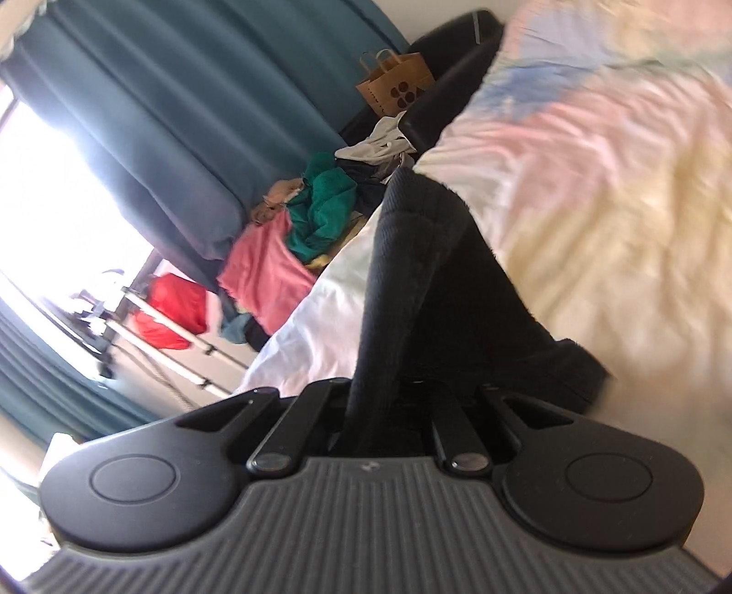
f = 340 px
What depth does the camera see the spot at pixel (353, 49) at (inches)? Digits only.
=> 55.9
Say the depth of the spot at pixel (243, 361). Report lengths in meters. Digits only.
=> 1.406
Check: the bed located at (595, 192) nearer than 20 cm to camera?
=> no
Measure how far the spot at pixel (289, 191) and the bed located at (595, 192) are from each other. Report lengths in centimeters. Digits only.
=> 124.7
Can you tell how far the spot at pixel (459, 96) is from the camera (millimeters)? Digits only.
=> 891
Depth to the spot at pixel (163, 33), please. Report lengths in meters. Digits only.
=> 1.010
